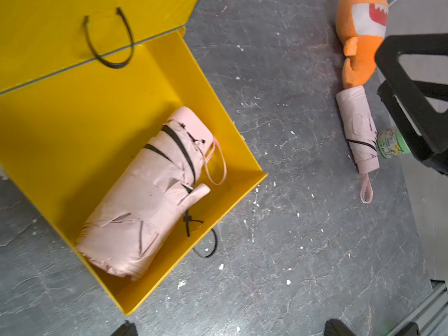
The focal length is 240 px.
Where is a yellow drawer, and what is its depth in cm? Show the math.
Location: (64, 131)
Opposite edges: (41, 212), (200, 69)
Span in the image = sqrt((200 - 41)^2 + (212 - 69)^2) = 214 px
Physical span ≈ 19.4 cm
Depth = focal length * physical span / span in the image = 240 * 19.4 / 214 = 21.8 cm
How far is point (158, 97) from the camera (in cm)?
27.7
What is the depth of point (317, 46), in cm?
49.1
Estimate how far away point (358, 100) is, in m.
0.462
